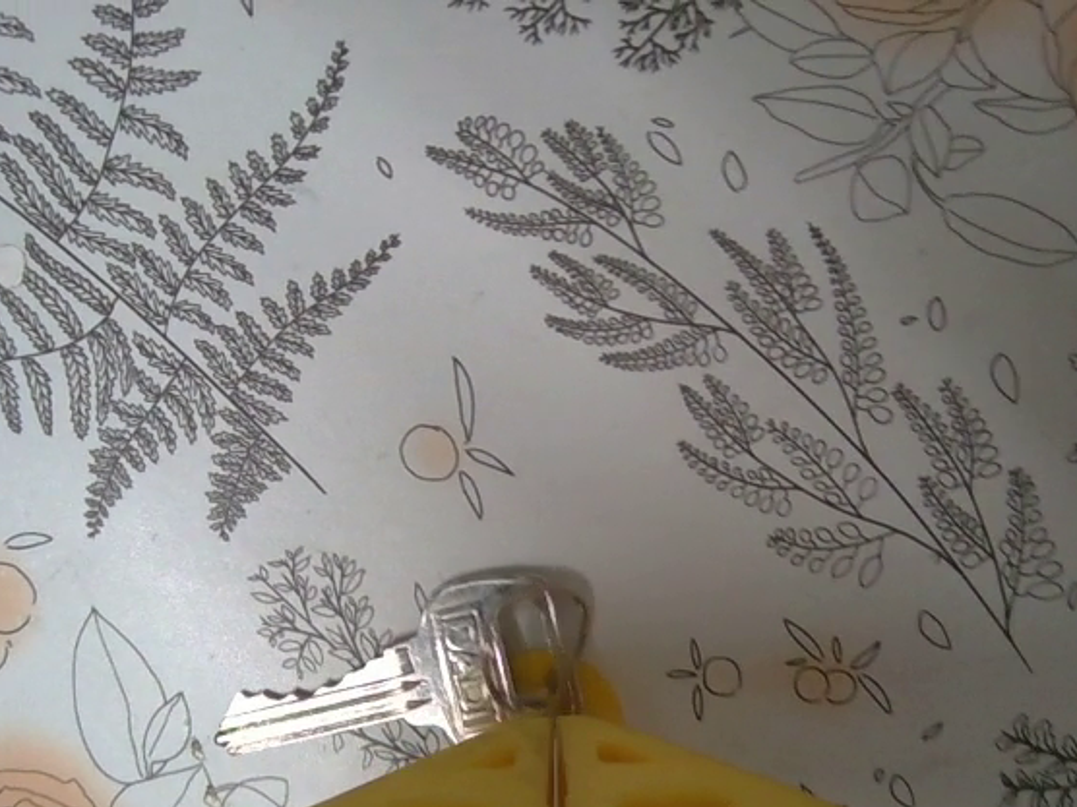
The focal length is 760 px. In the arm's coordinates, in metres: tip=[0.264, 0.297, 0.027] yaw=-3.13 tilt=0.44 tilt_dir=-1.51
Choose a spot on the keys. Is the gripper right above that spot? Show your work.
Keys: pixel (376, 695)
Where the gripper would land: (556, 718)
Offset right in the picture ≈ -0.026 m
Offset up in the picture ≈ 0.002 m
Picture right, in the arm's axes = (cos(yaw), sin(yaw)) = (cos(-3.13), sin(-3.13)) = (-1.000, -0.012)
Picture up, in the arm's axes = (-sin(yaw), cos(yaw)) = (0.012, -1.000)
Move = offset right × picture right + offset up × picture up = -0.026 × (-1.000, -0.012) + 0.002 × (0.012, -1.000) = (0.026, -0.002) m
New position = tip + move = (0.264, 0.297) + (0.026, -0.002) = (0.290, 0.295) m
Distance to move = √(0.026² + (-0.002)²) = 0.026 m
Lined up (within 0.02 m)? 0.026 ≥ 0.02, so no
